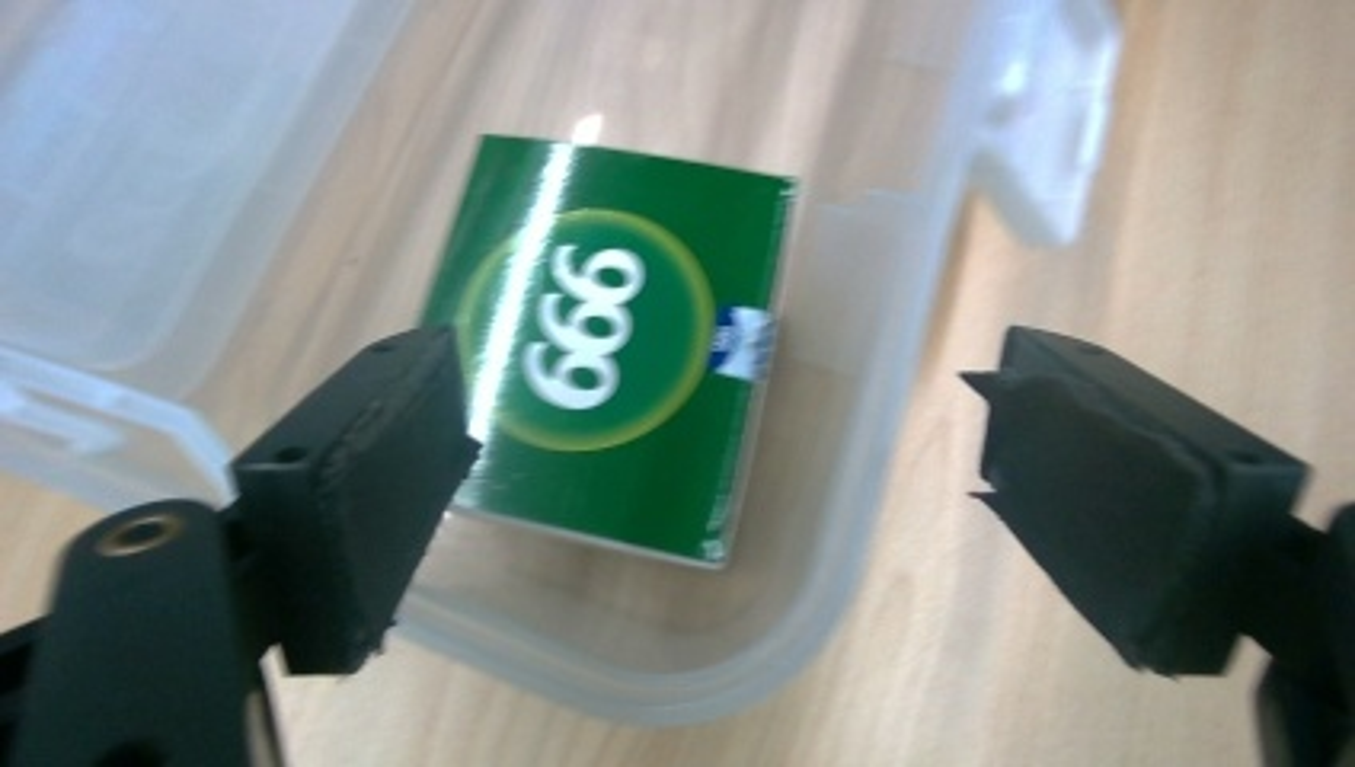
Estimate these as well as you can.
| width (the green box at pixel (605, 286)) | 2.9 in. |
| measured depth of the green box at pixel (605, 286) | 5.8 in. |
